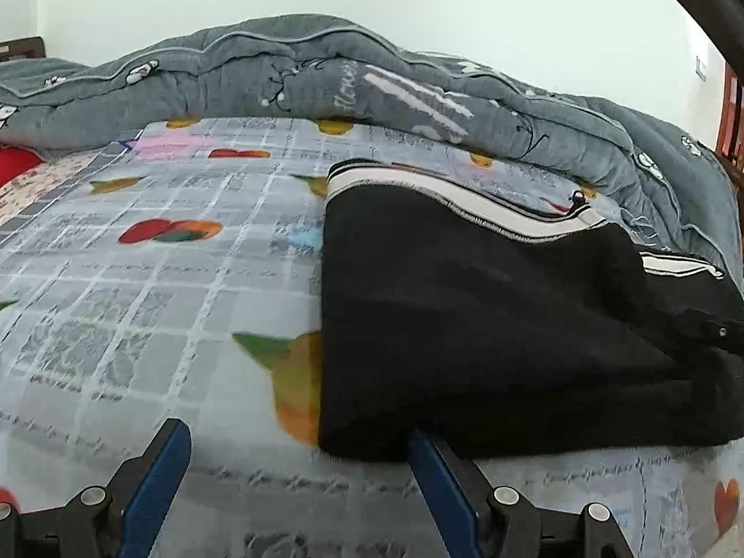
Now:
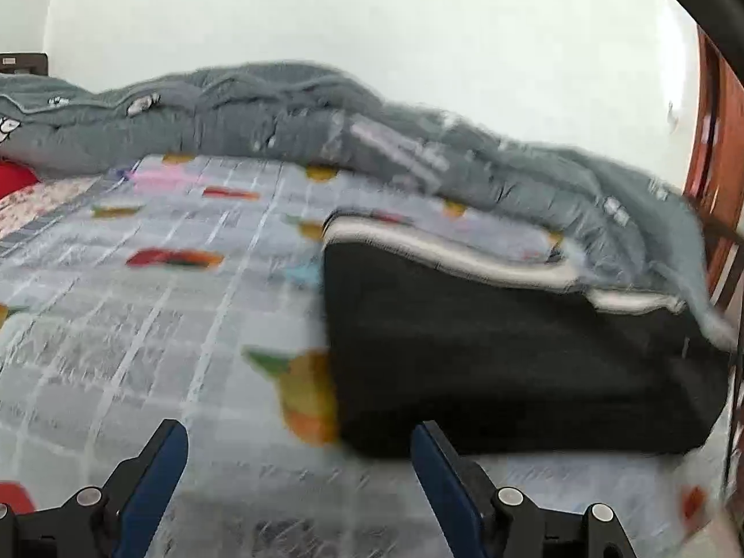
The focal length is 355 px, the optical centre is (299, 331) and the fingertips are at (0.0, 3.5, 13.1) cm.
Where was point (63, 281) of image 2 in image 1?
[53, 268]
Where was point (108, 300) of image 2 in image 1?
[96, 286]
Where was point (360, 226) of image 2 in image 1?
[361, 175]
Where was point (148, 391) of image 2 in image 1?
[127, 386]
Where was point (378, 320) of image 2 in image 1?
[377, 292]
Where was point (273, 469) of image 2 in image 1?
[262, 474]
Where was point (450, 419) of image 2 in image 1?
[454, 413]
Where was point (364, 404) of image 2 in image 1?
[357, 398]
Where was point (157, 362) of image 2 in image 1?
[139, 353]
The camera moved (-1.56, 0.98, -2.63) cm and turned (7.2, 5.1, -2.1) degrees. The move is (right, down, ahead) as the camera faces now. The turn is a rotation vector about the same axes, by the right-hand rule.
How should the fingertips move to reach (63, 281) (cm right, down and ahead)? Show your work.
Same point in image 1: (53, 268)
Lens distortion: too large to triangulate
Depth by eye ≈ 22.5 cm
Right of the camera ≈ -18.0 cm
Down from the camera ≈ -3.8 cm
Offset = (right, down, depth) − fingertips = (-18.0, -3.8, 22.5) − (0.0, 3.5, 13.1) = (-18.0, -7.3, 9.4) cm
If I closed now, would that point be between the fingertips? no
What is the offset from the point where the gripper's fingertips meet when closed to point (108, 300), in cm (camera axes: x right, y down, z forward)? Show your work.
Same point in image 1: (96, 286)
Lens distortion: too large to triangulate
Depth by eye ≈ 21.2 cm
Right of the camera ≈ -12.7 cm
Down from the camera ≈ -2.1 cm
Offset = (right, down, depth) − fingertips = (-12.7, -2.1, 21.2) − (0.0, 3.5, 13.1) = (-12.7, -5.6, 8.1) cm
If I closed now, would that point be between the fingertips? no
